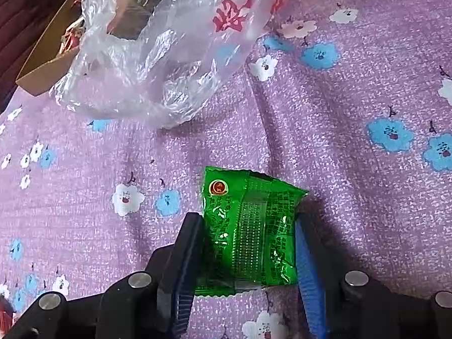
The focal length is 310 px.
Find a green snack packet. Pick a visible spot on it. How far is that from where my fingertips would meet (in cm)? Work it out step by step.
Where the fingertips would meet: pixel (247, 226), depth: about 12.9 cm
Green snack packet: pixel (249, 230), depth: about 10.8 cm
Ahead = object depth - fingertip depth = 10.8 - 12.9 = -2.1 cm
Right of the fingertips: about 0.0 cm
Down from the fingertips: about -0.4 cm
Distance = sqrt(ahead^2 + right^2 + down^2) = sqrt((-2.1)^2 + 0.0^2 + (-0.4)^2) = 2.1 cm
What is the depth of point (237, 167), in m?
0.164
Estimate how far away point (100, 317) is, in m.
0.060
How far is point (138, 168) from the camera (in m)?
0.194
